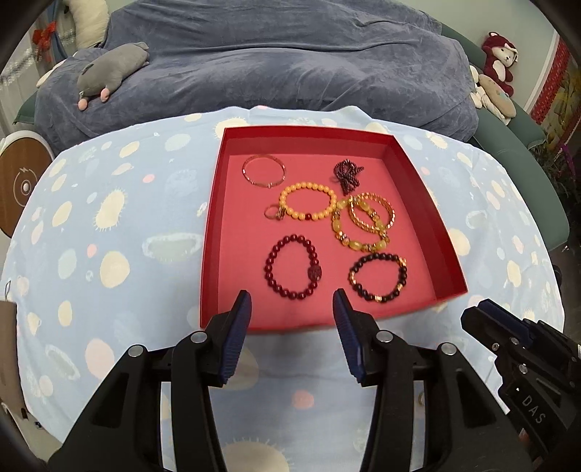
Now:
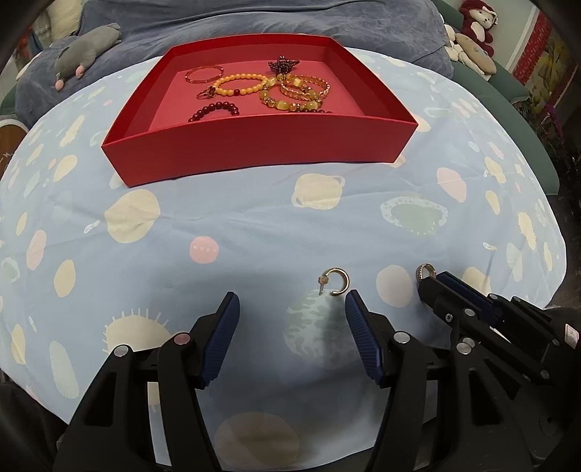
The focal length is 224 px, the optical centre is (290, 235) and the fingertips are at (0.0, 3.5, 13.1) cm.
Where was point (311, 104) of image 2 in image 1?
[381, 245]
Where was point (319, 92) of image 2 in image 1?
[386, 224]
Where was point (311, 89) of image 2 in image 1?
[378, 216]
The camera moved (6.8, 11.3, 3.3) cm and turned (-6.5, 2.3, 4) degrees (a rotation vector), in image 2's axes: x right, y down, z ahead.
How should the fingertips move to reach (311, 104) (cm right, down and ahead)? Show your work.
In image 1: (381, 245)
Lens distortion: too large to triangulate
Depth by eye ≈ 20.2 cm
Right of the camera ≈ 2.2 cm
Down from the camera ≈ -13.5 cm
Offset = (right, down, depth) - fingertips = (2.2, -13.5, 20.2) - (0.0, 3.5, 13.1) = (2.2, -17.0, 7.1) cm
Between the fingers? no
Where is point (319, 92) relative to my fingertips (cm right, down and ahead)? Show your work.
In image 1: (386, 224)
Lens distortion: too large to triangulate
Depth by eye ≈ 21.5 cm
Right of the camera ≈ 3.2 cm
Down from the camera ≈ -16.3 cm
Offset = (right, down, depth) - fingertips = (3.2, -16.3, 21.5) - (0.0, 3.5, 13.1) = (3.2, -19.8, 8.4) cm
Between the fingers? no
